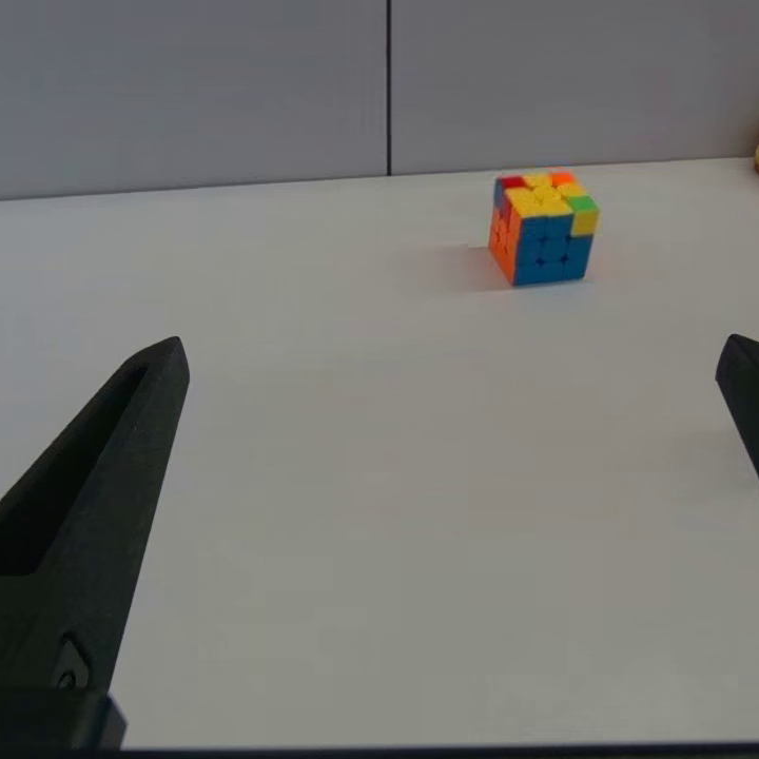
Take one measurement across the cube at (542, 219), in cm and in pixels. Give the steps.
True size ≈ 7.7 cm
Edges: (538, 172), (549, 282)
Size in the image = sqrt((549 - 538)^2 + (282 - 172)^2) = 111 px
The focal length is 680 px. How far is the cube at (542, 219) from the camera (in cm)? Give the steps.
Depth = focal length * true size / size in the image = 680 * 7.7 / 111 = 47.2 cm
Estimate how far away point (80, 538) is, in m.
0.077
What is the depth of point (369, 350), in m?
0.431
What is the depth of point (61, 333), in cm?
44.1
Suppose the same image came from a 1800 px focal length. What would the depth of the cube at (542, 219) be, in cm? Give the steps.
Depth = focal length * true size / size in the image = 1800 * 7.7 / 111 = 124.9 cm
